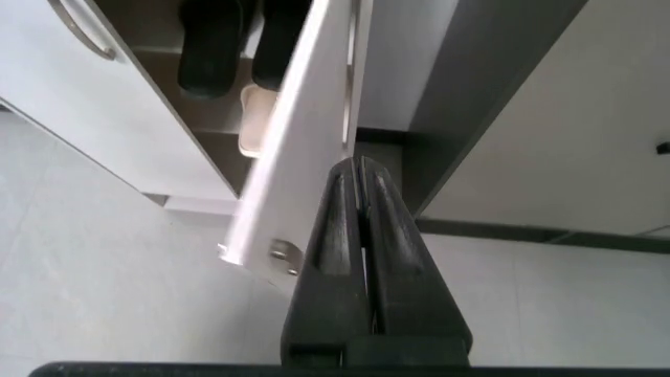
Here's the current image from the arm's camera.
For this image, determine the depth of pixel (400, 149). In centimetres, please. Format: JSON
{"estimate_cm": 112.5}

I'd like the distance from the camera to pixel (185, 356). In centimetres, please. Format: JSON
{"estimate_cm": 87.3}

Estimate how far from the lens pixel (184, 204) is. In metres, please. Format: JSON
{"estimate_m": 0.988}

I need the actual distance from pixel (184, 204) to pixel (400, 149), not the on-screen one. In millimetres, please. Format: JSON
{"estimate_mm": 688}

